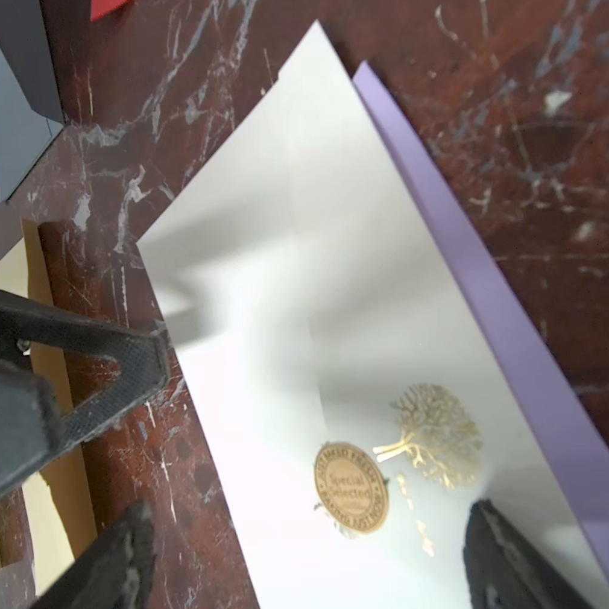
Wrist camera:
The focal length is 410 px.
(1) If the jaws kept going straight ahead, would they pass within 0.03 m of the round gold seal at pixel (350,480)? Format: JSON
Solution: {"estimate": true}
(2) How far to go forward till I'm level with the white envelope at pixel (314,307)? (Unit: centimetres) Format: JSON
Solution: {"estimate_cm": 4.4}
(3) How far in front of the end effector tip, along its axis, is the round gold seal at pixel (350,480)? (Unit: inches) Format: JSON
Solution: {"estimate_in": 0.8}
